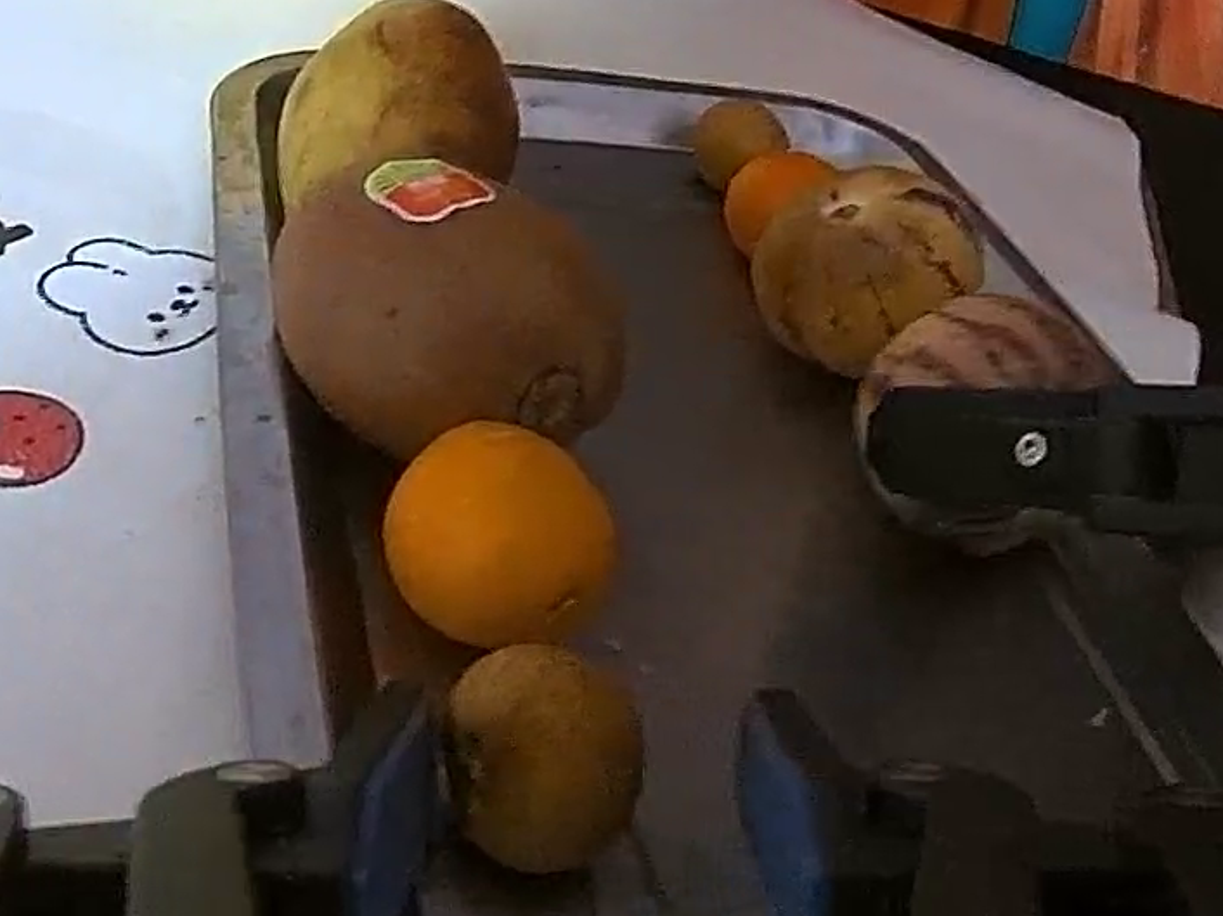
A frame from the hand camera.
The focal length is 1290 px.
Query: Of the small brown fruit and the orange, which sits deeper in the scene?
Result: the orange
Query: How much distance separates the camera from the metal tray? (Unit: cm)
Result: around 20.4 centimetres
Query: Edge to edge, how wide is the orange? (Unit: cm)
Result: around 3.4 centimetres
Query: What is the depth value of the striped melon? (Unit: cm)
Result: around 22.1 centimetres
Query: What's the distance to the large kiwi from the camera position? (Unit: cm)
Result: around 19.8 centimetres
